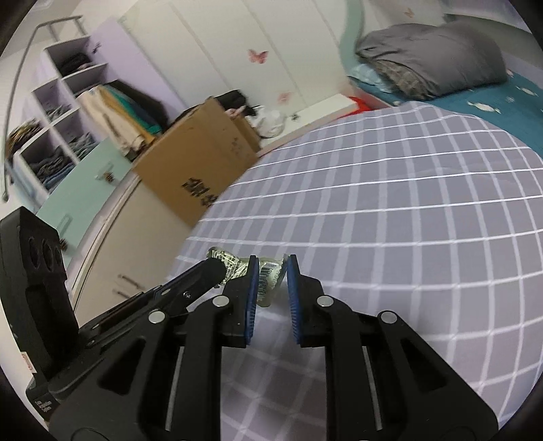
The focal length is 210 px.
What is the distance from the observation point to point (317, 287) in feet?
0.293

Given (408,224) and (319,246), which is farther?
(319,246)

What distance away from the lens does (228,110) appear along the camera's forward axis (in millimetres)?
1055

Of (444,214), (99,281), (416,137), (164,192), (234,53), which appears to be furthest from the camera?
(234,53)

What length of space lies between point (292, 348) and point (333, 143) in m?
0.273

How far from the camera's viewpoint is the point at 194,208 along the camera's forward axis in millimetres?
1001

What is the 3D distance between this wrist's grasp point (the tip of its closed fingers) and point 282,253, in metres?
0.083

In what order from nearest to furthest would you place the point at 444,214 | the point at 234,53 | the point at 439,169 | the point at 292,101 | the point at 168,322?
1. the point at 168,322
2. the point at 444,214
3. the point at 439,169
4. the point at 234,53
5. the point at 292,101

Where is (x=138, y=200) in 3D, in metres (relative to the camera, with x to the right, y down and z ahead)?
(-0.628, -0.039, 0.840)

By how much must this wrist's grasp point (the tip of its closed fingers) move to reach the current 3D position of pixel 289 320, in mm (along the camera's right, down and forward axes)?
(13, 58, 29)

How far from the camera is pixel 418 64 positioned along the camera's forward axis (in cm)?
57.0

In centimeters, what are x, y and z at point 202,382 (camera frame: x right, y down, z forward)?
(-1.9, 4.6, 3.9)

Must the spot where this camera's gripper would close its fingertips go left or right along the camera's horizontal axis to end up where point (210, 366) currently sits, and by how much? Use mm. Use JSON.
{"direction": "left", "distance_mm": 19}

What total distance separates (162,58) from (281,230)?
151.0cm

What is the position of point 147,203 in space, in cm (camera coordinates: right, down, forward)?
(-60.5, -2.7, 88.6)

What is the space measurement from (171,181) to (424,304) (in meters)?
0.983

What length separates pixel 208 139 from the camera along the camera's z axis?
2.516 feet

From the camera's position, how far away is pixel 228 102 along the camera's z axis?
1.129 metres

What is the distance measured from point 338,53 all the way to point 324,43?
11.8 cm

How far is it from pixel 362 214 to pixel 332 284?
0.246ft

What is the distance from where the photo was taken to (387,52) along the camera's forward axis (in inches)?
27.91

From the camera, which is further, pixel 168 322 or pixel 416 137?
pixel 416 137

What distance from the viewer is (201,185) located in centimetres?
91.0

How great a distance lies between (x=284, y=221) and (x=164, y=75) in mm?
1481

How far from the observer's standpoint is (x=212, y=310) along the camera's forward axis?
70 mm

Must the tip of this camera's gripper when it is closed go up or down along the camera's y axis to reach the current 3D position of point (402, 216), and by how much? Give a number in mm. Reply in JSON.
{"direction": "up", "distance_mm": 29}

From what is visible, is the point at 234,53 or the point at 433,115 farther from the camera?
the point at 234,53
